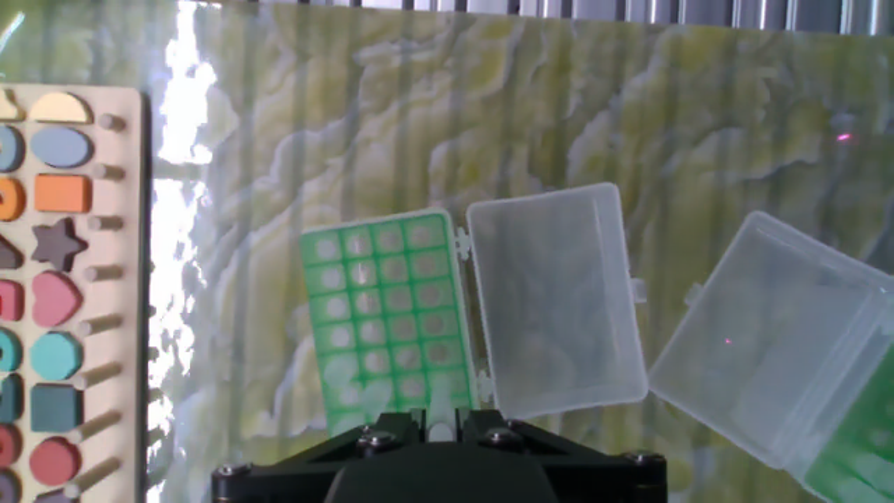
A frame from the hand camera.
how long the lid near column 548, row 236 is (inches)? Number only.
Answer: 6.5
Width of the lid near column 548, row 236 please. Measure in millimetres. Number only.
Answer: 114
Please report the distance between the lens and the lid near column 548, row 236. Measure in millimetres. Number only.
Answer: 481
